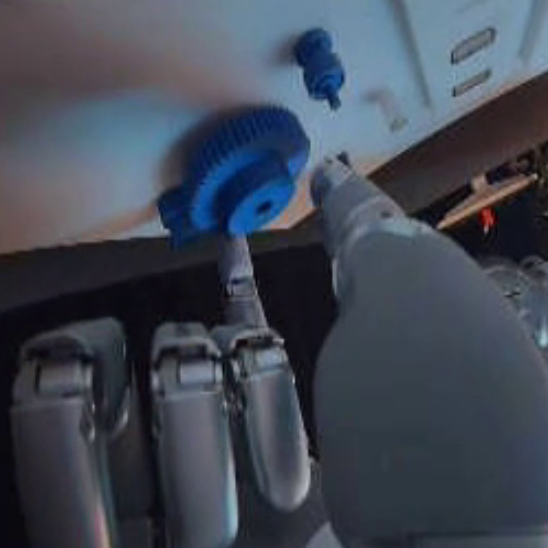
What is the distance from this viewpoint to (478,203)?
1281 millimetres

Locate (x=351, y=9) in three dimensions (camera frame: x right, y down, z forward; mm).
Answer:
(22, -68, 79)

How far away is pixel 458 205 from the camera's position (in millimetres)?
1393

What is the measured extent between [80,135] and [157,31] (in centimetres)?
3.9

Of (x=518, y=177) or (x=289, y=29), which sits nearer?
(x=289, y=29)

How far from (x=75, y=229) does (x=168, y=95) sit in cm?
8.3

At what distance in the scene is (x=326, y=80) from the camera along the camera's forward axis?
0.087m

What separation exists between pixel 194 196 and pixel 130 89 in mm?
46

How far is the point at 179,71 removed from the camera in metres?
0.080

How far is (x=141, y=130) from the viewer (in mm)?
96

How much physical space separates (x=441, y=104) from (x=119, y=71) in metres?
0.167

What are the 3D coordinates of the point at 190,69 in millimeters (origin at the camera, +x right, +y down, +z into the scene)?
(-26, -49, 81)

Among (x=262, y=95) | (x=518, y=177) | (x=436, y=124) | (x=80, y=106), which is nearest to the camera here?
(x=80, y=106)

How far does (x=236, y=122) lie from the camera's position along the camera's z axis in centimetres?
11.1

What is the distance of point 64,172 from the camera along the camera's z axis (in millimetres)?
93

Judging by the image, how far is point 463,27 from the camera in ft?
0.283

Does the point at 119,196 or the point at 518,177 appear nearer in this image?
the point at 119,196

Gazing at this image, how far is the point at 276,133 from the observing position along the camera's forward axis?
0.368 feet

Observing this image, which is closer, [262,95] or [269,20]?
[269,20]

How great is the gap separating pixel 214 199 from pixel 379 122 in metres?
0.104

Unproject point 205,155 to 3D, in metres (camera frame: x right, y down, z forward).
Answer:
(-0.027, -0.037, 0.113)

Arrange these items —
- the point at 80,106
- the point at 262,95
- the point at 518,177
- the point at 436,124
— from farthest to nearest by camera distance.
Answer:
the point at 518,177 → the point at 436,124 → the point at 262,95 → the point at 80,106
